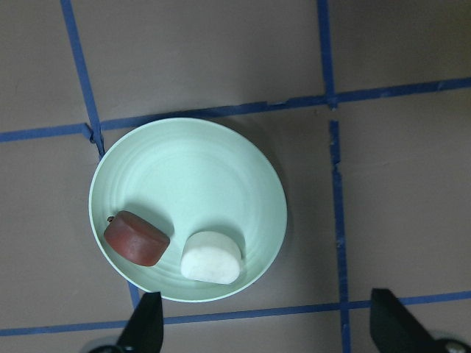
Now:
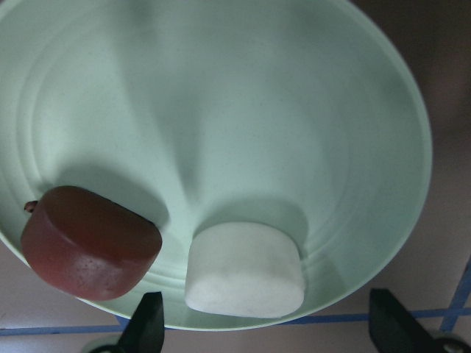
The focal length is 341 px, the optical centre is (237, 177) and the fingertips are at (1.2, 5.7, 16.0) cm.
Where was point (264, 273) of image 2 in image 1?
[218, 248]
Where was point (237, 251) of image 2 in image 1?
[206, 240]
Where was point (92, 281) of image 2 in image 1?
[137, 249]
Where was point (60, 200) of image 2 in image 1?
[125, 214]
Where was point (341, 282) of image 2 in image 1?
[262, 266]
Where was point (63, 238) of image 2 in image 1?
[128, 227]
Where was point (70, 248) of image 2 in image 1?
[130, 232]
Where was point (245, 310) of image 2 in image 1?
[209, 273]
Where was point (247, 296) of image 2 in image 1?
[210, 261]
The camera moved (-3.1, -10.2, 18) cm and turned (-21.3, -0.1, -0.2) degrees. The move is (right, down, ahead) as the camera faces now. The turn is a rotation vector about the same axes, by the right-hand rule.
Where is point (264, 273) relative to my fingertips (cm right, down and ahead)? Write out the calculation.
Same point in image 1: (218, 248)
Lens distortion: small
With the camera's turn undone = (218, 248) rotated by (21.3, 0.1, 0.2) degrees = (219, 120)
Shift in y = 120 - 273 = -153 px
Pixels from centre = 120 - 177 = -57 px
Depth = (focal length * move down - pixels from centre * move ahead) / shift = (341 * (-10.2) - (-57) * 18) / (-153) = (-3478.2 - (-1026)) / (-153) = -2452.2 / (-153) = 16.0 cm
Right of the camera = (x - centre x) * depth / focal length = (264 - 237) * 16.0 / 341 = 1.3 cm
Down from the camera = (y - centre y) * depth / focal length = (273 - 177) * 16.0 / 341 = 4.5 cm
Offset = (right, down, depth) - fingertips = (1.3, 4.5, 16.0) - (1.2, 5.7, 16.0) = (0.1, -1.2, 0.0) cm
If I closed now, would that point be between the fingertips? maybe
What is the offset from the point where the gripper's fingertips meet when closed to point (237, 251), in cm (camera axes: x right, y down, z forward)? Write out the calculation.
Same point in image 1: (206, 240)
Lens distortion: small
With the camera's turn undone = (206, 240) rotated by (21.3, 0.1, 0.2) degrees = (207, 112)
Shift in y = 112 - 251 = -139 px
Pixels from centre = 112 - 177 = -65 px
Depth = (focal length * move down - pixels from centre * move ahead) / shift = (341 * (-10.2) - (-65) * 18) / (-139) = (-3478.2 - (-1170)) / (-139) = -2308.2 / (-139) = 16.6 cm
Right of the camera = (x - centre x) * depth / focal length = (237 - 237) * 16.6 / 341 = 0.0 cm
Down from the camera = (y - centre y) * depth / focal length = (251 - 177) * 16.6 / 341 = 3.6 cm
Offset = (right, down, depth) - fingertips = (0.0, 3.6, 16.6) - (1.2, 5.7, 16.0) = (-1.2, -2.1, 0.6) cm
If I closed now, would that point be between the fingertips? no
